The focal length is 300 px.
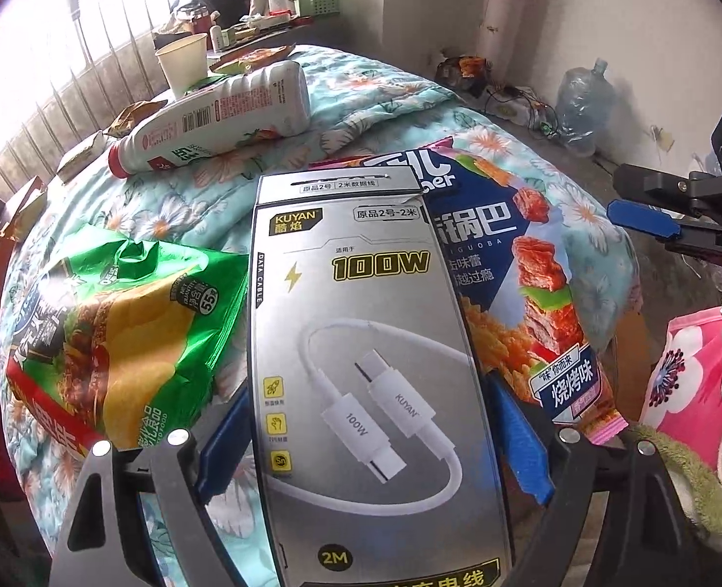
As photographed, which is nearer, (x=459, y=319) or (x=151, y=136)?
(x=459, y=319)

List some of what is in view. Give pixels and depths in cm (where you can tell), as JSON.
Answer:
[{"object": "silver charging-cable box", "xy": [374, 328]}, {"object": "water jug", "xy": [578, 106]}, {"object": "floral quilt", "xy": [374, 120], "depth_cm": 22.2}, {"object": "white bottle", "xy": [216, 116], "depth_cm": 18.1}, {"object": "green chip bag", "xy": [117, 328], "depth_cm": 12.4}, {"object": "paper cup", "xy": [184, 64]}]

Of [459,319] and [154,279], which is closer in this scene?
[459,319]

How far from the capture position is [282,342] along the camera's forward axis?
0.10 meters

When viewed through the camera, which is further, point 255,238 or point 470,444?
point 255,238

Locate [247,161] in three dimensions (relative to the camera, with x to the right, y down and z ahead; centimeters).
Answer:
(-9.1, -10.4, 21.3)

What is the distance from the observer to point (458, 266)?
0.474 ft

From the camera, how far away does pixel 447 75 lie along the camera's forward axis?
3.383 ft

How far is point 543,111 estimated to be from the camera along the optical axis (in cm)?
104.4

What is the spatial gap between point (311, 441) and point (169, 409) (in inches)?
3.44

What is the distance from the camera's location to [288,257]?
0.12 metres

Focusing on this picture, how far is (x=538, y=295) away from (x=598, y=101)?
4.619ft

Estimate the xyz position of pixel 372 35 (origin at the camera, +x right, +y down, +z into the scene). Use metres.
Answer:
(0.033, -1.132, 0.968)

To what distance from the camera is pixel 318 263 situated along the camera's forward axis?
11.7 centimetres

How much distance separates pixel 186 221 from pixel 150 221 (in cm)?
3.6

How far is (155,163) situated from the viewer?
20.3 cm

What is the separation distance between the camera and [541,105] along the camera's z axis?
1036 mm

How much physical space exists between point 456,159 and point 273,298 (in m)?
0.14
